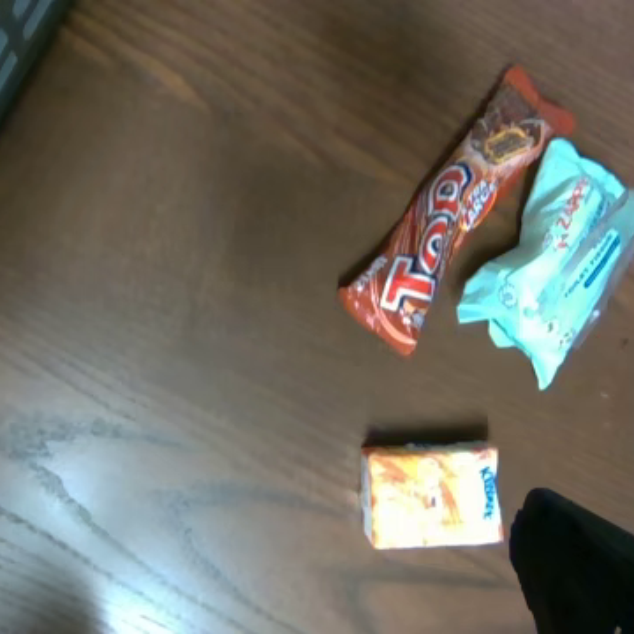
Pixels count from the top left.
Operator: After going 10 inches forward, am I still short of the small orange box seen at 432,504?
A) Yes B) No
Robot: B)
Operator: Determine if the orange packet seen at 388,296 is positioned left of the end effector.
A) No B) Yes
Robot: A)
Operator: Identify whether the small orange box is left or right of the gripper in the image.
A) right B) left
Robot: A)
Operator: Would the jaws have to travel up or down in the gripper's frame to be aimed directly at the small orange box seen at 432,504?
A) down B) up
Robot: A)
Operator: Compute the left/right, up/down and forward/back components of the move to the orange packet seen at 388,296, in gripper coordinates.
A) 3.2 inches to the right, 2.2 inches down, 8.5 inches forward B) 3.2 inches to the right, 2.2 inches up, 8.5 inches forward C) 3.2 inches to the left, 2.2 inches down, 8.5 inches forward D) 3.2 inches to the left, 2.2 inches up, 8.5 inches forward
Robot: A)
